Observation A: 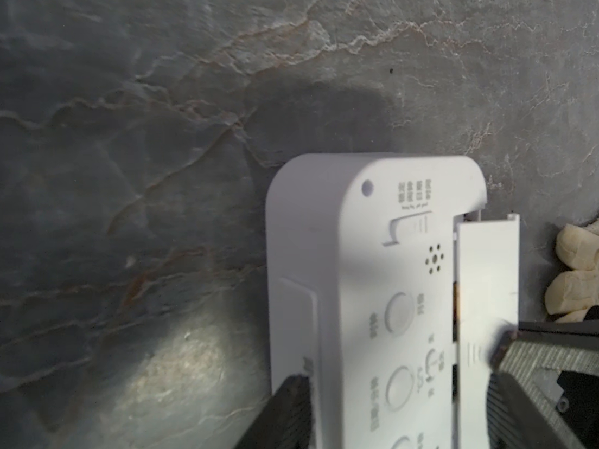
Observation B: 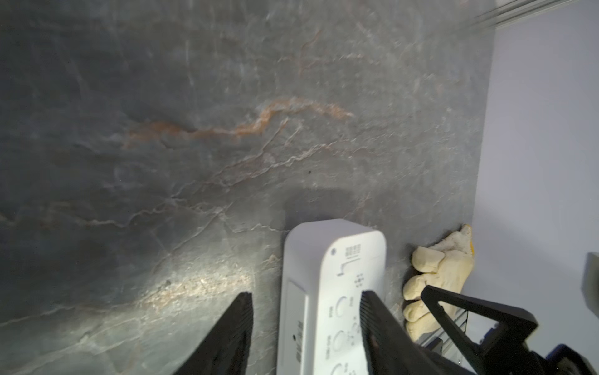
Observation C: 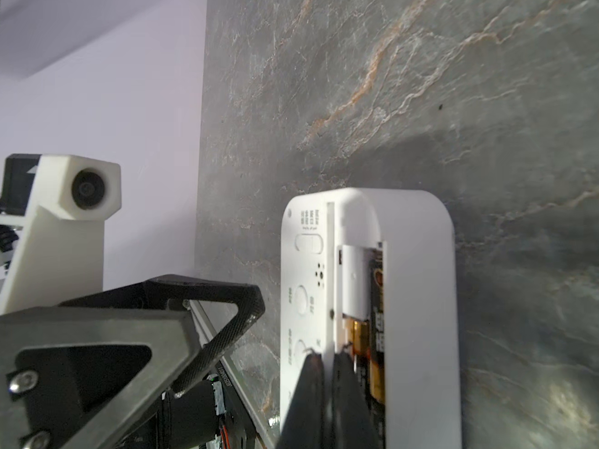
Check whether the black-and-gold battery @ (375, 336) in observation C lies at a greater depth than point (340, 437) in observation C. Yes.
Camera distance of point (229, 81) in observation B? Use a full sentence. The estimated depth of point (229, 81) in observation B from the camera is 13.0 cm.
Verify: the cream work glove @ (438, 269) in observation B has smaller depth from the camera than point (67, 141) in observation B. No.
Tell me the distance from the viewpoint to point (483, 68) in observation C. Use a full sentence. The picture puts point (483, 68) in observation C at a depth of 11.1 cm.
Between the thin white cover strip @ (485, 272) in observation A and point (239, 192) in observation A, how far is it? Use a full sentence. Measured point to point, point (239, 192) in observation A and the thin white cover strip @ (485, 272) in observation A are 8.9 cm apart.
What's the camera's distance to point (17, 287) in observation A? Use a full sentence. As far as I can tell, point (17, 287) in observation A is 10.7 cm from the camera.
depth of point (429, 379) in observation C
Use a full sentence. As far as I can tell, point (429, 379) in observation C is 10.6 cm from the camera.
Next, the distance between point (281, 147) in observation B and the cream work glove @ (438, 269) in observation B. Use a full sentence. A straight line from point (281, 147) in observation B to the cream work glove @ (438, 269) in observation B would be 33.7 cm long.
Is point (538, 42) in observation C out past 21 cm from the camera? No.
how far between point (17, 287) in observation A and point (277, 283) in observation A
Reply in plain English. Straight-line distance, point (17, 287) in observation A to point (277, 283) in observation A: 6.1 cm.
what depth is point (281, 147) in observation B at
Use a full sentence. Seen from the camera, point (281, 147) in observation B lies at a depth of 15.7 cm.
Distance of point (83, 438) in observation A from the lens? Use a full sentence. From the lens, point (83, 438) in observation A is about 11.9 cm away.
